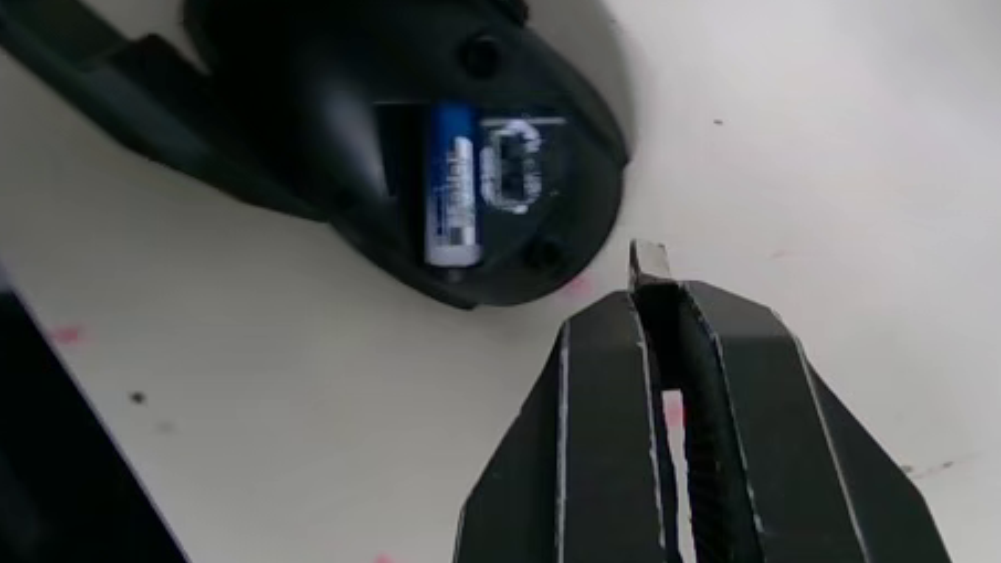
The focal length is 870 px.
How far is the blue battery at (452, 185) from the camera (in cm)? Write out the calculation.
Real size ≈ 3.2 cm
Opposite edges: (452, 104), (452, 266)
Apparent size = 266 − 104 = 162 px
Depth = focal length × real size / apparent size = 870 × 3.2 / 162 = 17.2 cm
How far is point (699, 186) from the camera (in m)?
0.189
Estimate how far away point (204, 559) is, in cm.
22.3
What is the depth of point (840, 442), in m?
0.069
